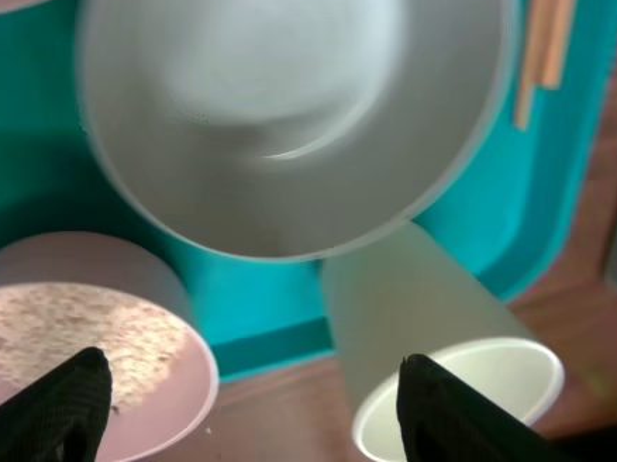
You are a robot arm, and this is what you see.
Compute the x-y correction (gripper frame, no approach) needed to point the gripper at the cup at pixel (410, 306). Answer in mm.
The in-plane displacement from the gripper axis to the cup at pixel (410, 306) amounts to 58 mm right and 34 mm down.
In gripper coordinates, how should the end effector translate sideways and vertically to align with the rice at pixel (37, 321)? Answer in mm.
Aligning the claw with the rice at pixel (37, 321) in the gripper's frame takes 101 mm left and 67 mm down.
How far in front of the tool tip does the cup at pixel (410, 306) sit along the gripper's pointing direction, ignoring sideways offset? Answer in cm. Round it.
The fingertips would draw level with the cup at pixel (410, 306) after a forward move of 7 cm.
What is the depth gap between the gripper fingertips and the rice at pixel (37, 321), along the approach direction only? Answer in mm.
In the pointing direction, the distance still to close between the jaws and the rice at pixel (37, 321) is 96 mm.
